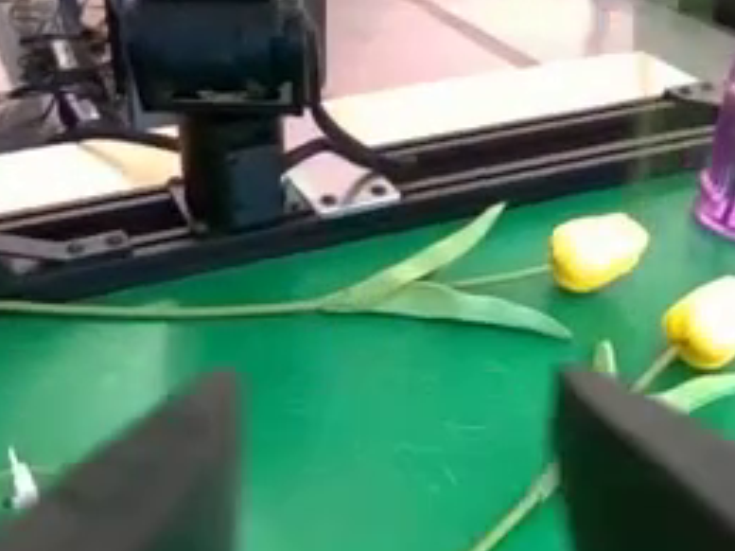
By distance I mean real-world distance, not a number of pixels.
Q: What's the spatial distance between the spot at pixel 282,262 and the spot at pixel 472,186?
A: ~13 centimetres.
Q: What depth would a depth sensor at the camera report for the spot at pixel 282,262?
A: ~50 centimetres.
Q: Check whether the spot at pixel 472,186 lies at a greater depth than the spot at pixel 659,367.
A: Yes.
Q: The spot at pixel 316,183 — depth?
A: ~53 centimetres.
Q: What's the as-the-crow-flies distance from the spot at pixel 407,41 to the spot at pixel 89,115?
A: ~139 centimetres.
